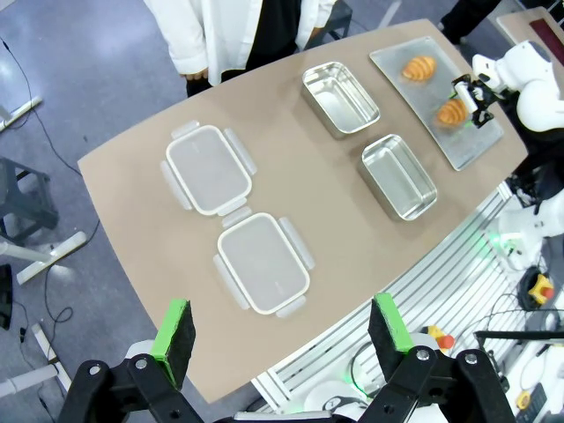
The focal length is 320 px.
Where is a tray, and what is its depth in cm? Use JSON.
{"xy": [398, 181], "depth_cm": 72.2}
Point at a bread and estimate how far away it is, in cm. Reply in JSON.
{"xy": [419, 70], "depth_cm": 78.7}
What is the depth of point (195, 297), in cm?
59.9
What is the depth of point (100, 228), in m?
1.413
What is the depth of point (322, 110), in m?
0.692
